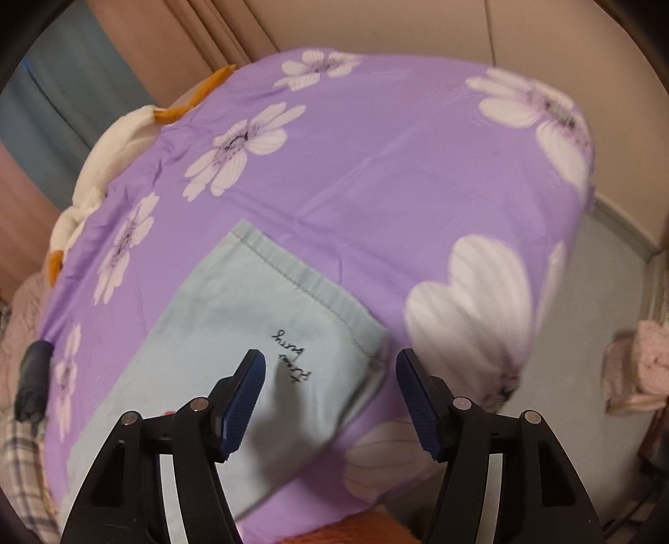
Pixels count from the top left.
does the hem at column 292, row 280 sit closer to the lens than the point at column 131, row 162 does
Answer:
Yes
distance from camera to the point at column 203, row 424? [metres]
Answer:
That's 0.066 m.
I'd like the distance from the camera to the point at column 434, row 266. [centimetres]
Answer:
I'd estimate 13.3 cm.
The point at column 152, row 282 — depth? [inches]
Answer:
Close to 9.5 in.
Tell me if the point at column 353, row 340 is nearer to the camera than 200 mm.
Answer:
Yes
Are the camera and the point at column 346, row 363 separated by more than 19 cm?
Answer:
No
